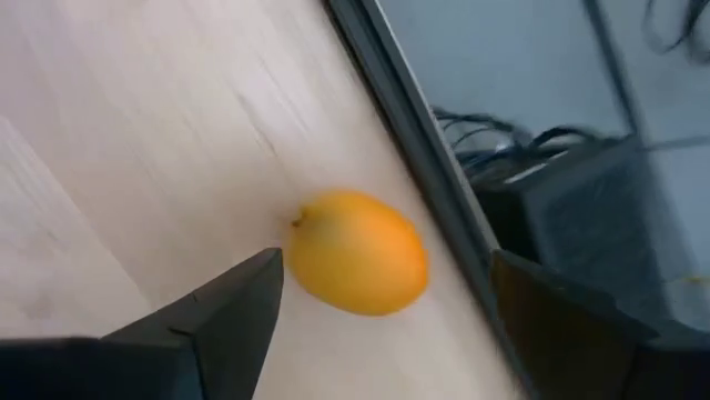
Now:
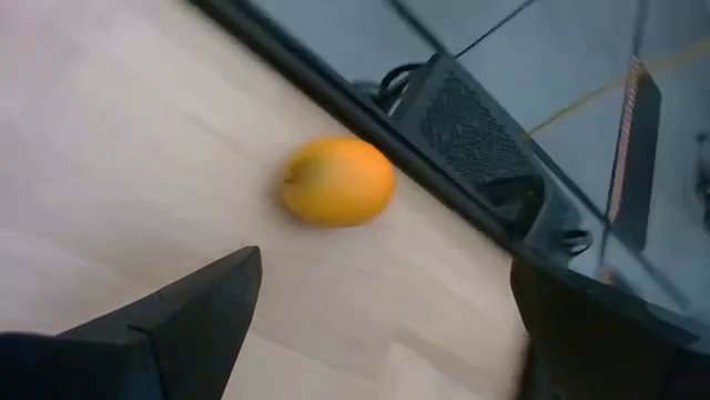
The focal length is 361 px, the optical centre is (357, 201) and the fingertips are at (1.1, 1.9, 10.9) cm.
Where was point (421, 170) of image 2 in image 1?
[477, 284]
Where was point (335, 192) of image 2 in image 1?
[347, 261]
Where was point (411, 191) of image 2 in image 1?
[451, 297]
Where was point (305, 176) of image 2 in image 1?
[315, 226]
